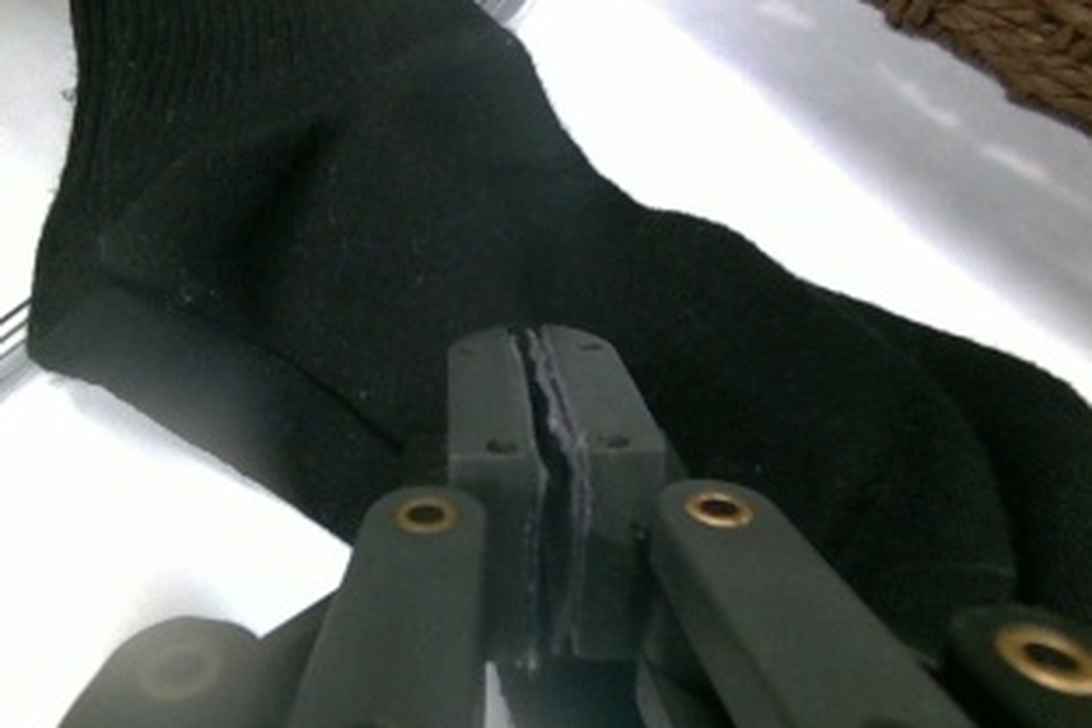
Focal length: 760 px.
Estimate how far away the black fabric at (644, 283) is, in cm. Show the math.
Physical span ≈ 17.0 cm
Edge pixels: (69, 167), (1009, 357)
Span in the image = √((1009 - 69)² + (357 - 167)²) = 959 px
Distance from the camera = focal length × physical span / span in the image = 760 × 17.0 / 959 = 13.5 cm
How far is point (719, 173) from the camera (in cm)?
14.6
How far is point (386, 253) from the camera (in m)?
0.128
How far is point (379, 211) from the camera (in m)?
0.133
